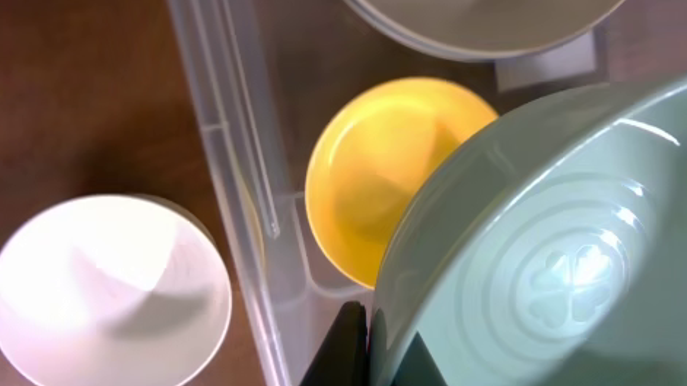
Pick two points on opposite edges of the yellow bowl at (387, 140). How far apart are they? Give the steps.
Real span ≈ 11.7 cm
Opposite edges: (321, 246), (442, 80)
Span in pixels = √((442 - 321)² + (246 - 80)²) = 205 px
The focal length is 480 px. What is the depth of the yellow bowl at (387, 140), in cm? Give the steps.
Depth = focal length × real span / span in pixels = 480 × 11.7 / 205 = 27.4 cm
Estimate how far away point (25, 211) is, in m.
0.276
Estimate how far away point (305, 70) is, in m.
0.290
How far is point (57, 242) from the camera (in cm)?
27.6
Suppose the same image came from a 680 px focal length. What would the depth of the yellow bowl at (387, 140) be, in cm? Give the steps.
Depth = focal length × real span / span in pixels = 680 × 11.7 / 205 = 38.8 cm
